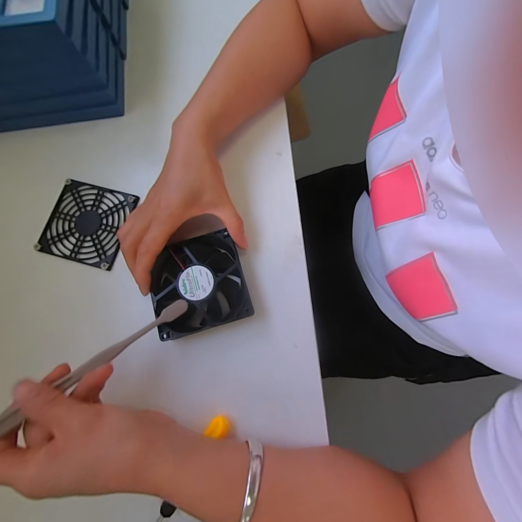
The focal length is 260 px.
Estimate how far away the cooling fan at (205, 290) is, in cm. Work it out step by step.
Edge pixels: (151, 298), (243, 272)
True size: about 9.8 cm
Size in the image = sqrt((243 - 151)^2 + (298 - 272)^2) = 96 px
Distance from the camera = focal length * true size / size in the image = 260 * 9.8 / 96 = 26.5 cm
